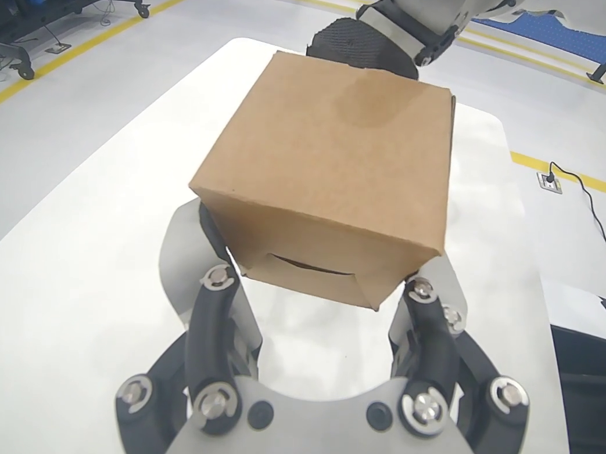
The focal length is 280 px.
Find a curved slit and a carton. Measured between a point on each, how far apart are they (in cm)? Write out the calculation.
Curved slit: pixel (310, 264), depth ~ 11.0 cm
Carton: pixel (340, 164), depth ~ 9.4 cm
Offset across the image ~ 3.8 cm
Depth offset = 11.0 - 9.4 = 1.6 cm
Total distance = sqrt(offset across the image**2 + depth offset**2) = sqrt(3.8**2 + 1.6**2) = 4.1 cm
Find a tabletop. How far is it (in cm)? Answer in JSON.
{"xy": [54, 285], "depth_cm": 24.7}
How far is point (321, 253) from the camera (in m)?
0.101
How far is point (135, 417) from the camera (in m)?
0.066
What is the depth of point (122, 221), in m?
0.298
